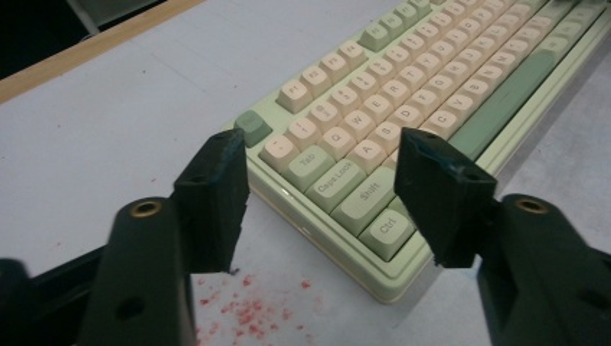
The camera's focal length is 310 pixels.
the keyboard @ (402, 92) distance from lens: 0.202 meters
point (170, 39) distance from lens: 0.338 meters
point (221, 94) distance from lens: 0.272 meters
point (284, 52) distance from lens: 0.299 meters
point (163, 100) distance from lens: 0.276 meters
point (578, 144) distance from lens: 0.199 meters
